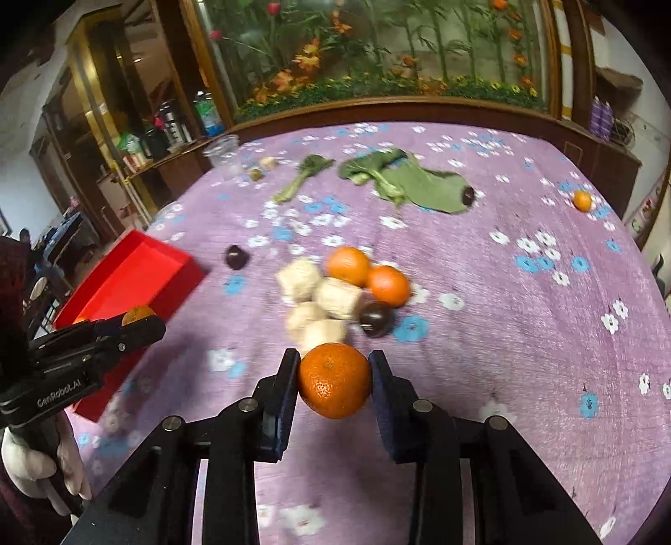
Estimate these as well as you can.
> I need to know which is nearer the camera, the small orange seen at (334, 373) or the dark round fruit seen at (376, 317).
small orange
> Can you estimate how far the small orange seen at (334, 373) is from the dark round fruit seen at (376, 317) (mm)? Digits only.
77
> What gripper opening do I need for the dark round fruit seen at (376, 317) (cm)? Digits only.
2.4
